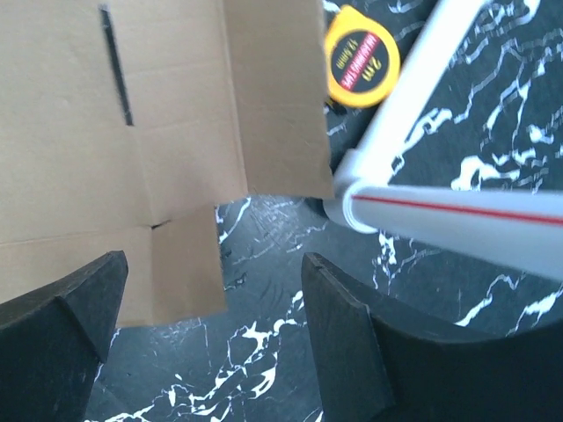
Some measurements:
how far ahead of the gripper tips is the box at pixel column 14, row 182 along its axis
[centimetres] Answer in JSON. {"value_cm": 7.5}
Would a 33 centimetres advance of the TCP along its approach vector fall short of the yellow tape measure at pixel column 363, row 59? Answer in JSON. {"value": false}
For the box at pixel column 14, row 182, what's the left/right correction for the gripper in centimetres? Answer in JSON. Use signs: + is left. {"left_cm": 11.7}
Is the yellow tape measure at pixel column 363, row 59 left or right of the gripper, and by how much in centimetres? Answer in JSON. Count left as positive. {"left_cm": -9.6}
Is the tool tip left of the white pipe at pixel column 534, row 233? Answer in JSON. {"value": true}
